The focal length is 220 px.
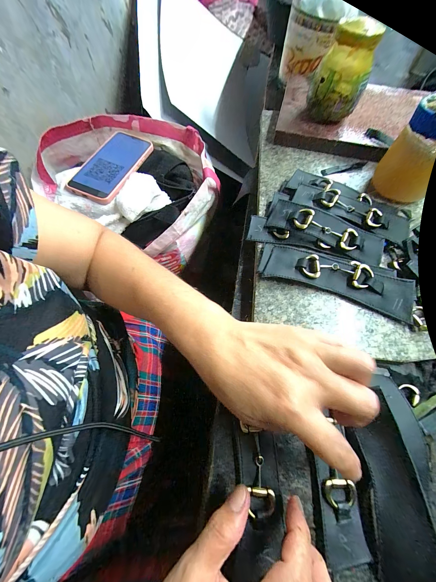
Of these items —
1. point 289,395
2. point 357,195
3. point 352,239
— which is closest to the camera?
point 289,395

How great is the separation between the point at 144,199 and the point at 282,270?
0.867 ft

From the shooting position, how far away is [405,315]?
220 mm

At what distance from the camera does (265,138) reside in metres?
0.340

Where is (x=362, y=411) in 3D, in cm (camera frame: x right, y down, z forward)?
(9.2, 7.7, 13.9)

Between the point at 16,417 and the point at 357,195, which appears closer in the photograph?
the point at 16,417

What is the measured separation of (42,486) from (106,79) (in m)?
0.948

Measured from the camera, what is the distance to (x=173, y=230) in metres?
0.369

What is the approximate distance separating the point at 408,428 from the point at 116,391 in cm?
28.4

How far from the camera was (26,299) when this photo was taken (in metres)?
0.176

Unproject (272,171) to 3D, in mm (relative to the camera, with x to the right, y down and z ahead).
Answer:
(79, -172, 316)

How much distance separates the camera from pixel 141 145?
416 millimetres

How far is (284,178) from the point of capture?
1.012 ft

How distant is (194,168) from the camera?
1.531 feet

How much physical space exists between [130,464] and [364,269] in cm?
34.2

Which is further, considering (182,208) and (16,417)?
(182,208)

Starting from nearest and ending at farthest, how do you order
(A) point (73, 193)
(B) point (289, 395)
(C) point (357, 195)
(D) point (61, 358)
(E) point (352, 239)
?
(B) point (289, 395) < (D) point (61, 358) < (E) point (352, 239) < (C) point (357, 195) < (A) point (73, 193)

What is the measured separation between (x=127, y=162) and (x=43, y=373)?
1.177ft

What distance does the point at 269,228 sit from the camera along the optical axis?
0.864ft

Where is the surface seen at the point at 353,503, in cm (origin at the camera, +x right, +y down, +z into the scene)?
(10.8, 16.9, 17.4)

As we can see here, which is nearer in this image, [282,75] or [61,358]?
[61,358]

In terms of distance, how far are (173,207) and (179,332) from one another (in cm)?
25.6

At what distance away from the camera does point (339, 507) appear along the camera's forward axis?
172 millimetres
